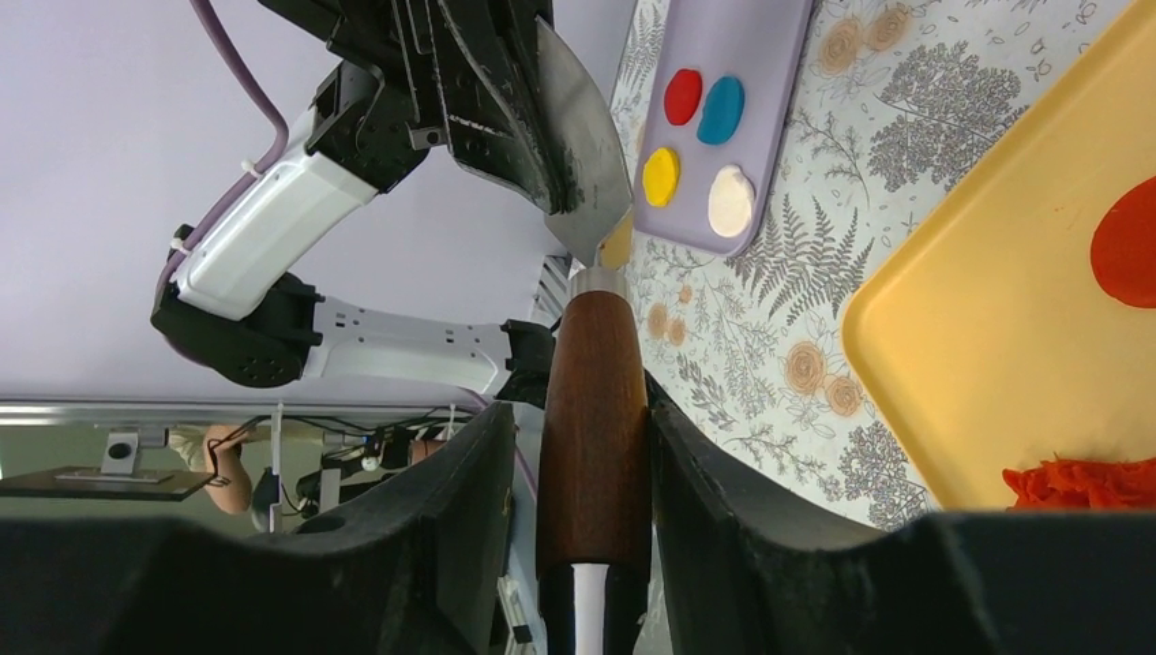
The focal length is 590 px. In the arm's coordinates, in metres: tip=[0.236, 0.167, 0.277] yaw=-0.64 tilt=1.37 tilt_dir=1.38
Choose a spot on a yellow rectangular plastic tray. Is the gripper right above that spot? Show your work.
Yellow rectangular plastic tray: at (1001, 358)
Where the gripper would land: (1139, 425)
Offset right in the image ~ -0.052 m
Offset up in the image ~ 0.038 m
Image right, in the arm's axes = (cos(yaw), sin(yaw)) = (cos(-0.64), sin(-0.64)) = (0.802, -0.597)
Image up, in the arm's axes = (-sin(yaw), cos(yaw)) = (0.597, 0.802)
Move = offset right * image right + offset up * image up = -0.052 * (0.802, -0.597) + 0.038 * (0.597, 0.802) = (-0.019, 0.062) m
Target = tip + move = (0.236, 0.167) + (-0.019, 0.062) = (0.217, 0.229) m
Length of the move = sqrt((-0.019)**2 + 0.062**2) = 0.065 m
Lined up (within 0.02 m)? 0.065 >= 0.02, so no
